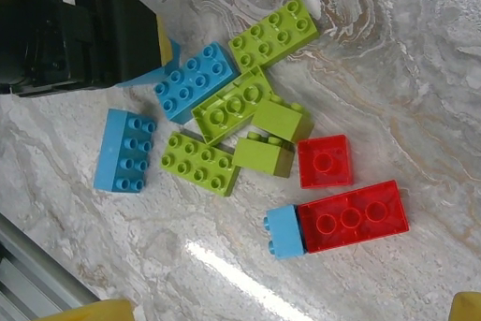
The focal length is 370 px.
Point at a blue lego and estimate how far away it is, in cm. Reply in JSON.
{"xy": [123, 164], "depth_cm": 28.0}
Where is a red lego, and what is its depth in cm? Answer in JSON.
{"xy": [366, 213], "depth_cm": 22.5}
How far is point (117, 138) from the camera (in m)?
0.279
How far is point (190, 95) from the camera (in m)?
0.274
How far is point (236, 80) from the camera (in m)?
0.272
